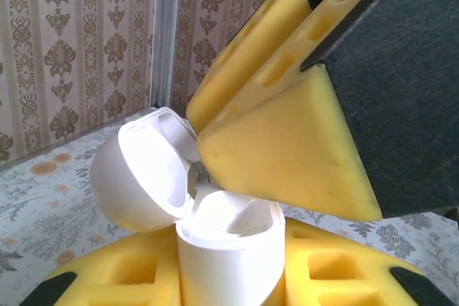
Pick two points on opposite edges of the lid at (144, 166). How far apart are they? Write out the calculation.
Real span: about 2.0 cm
Opposite edges: (119, 130), (181, 218)
Span in pixels = sqrt((181 - 119)^2 + (218 - 130)^2) = 108 px
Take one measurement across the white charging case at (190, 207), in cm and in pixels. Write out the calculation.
Real span: about 4.1 cm
Opposite edges: (123, 126), (266, 299)
Span in pixels = sqrt((266 - 123)^2 + (299 - 126)^2) = 224 px
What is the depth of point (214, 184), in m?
0.081
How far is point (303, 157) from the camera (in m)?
0.065
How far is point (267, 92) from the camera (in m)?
0.067
